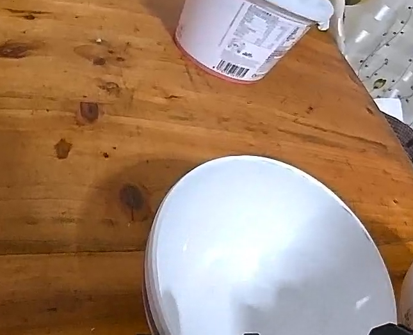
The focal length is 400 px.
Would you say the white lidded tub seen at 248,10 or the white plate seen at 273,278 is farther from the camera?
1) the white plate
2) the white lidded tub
2) the white lidded tub

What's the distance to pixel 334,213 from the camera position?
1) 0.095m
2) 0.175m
2) 0.175m

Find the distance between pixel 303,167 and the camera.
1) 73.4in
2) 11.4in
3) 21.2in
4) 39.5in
2) 11.4in

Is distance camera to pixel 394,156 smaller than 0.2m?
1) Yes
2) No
2) No

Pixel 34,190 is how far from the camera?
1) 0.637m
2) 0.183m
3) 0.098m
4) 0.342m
2) 0.183m

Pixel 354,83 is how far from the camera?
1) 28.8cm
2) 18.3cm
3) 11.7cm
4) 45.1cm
4) 45.1cm

